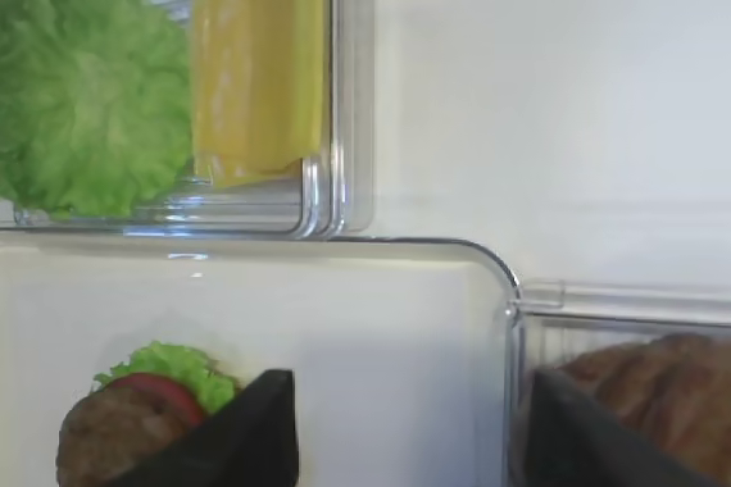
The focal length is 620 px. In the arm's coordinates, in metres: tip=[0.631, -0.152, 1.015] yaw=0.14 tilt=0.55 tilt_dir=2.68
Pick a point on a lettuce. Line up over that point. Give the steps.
Lettuce: pixel (95, 92)
Spot straight below the gripper: (569, 350)
Gap right in the image ≈ -0.244 m
Gap up in the image ≈ 0.115 m
Image right, in the arm's axes = (cos(yaw), sin(yaw)) = (cos(0.14), sin(0.14)) = (0.990, 0.140)
Image up, in the arm's axes = (-sin(yaw), cos(yaw)) = (-0.140, 0.990)
Move = gap right × image right + gap up × image up = -0.244 × (0.990, 0.140) + 0.115 × (-0.140, 0.990) = (-0.258, 0.080) m
Goal = tip + move = (0.631, -0.152) + (-0.258, 0.080) = (0.373, -0.072) m
Distance to move = √((-0.258)² + 0.080²) = 0.270 m
Lined up to begin with (within 0.02 m)? 0.270 ≥ 0.02, so no
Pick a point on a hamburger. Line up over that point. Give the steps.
Hamburger: pixel (141, 406)
Spot straight below the gripper: (569, 350)
Gap right in the image ≈ -0.207 m
Gap up in the image ≈ -0.044 m
Image right, in the arm's axes = (cos(yaw), sin(yaw)) = (cos(0.14), sin(0.14)) = (0.990, 0.140)
Image up, in the arm's axes = (-sin(yaw), cos(yaw)) = (-0.140, 0.990)
Move = gap right × image right + gap up × image up = -0.207 × (0.990, 0.140) + (-0.044) × (-0.140, 0.990) = (-0.199, -0.073) m
Goal = tip + move = (0.631, -0.152) + (-0.199, -0.073) = (0.432, -0.225) m
Distance to move = √((-0.199)² + (-0.073)²) = 0.212 m
Lined up to begin with (within 0.02 m)? 0.212 ≥ 0.02, so no
